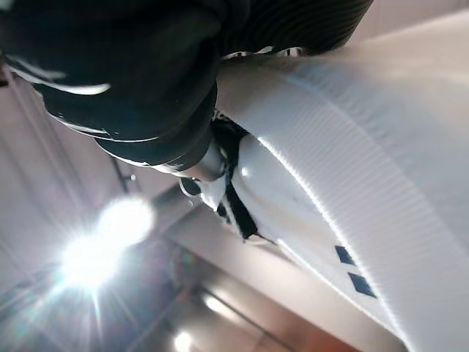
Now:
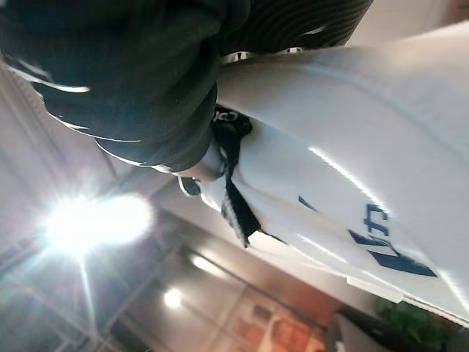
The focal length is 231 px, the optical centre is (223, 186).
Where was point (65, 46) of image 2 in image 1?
on the gripper
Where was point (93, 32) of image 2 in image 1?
on the gripper
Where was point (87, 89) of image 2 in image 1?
on the gripper
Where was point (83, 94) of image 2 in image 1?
on the gripper
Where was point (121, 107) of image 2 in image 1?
on the gripper
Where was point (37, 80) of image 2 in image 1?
on the gripper
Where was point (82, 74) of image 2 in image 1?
on the gripper
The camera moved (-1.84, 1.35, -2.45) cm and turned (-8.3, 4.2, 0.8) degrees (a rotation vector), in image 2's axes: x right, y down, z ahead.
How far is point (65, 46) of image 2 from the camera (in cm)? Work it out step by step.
Same point in image 1: it moves with the camera, so can't triangulate
Depth ≈ 3.5 cm
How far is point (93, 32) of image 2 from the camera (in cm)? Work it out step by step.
Same point in image 1: it moves with the camera, so can't triangulate
Depth ≈ 3.2 cm
